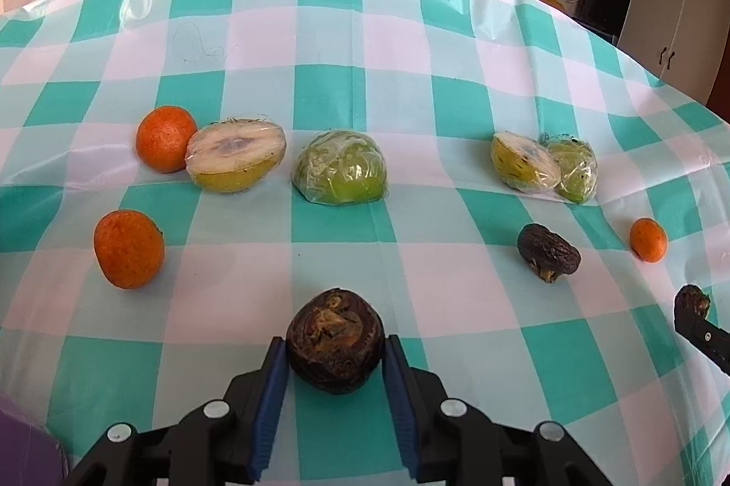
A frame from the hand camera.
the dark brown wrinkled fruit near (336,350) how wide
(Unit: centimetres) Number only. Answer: 3.4
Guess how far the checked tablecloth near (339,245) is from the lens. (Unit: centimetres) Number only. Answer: 17.5
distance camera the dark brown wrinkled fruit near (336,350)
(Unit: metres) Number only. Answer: 0.110
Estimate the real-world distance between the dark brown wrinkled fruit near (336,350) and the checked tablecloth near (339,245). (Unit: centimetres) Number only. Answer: 7.5
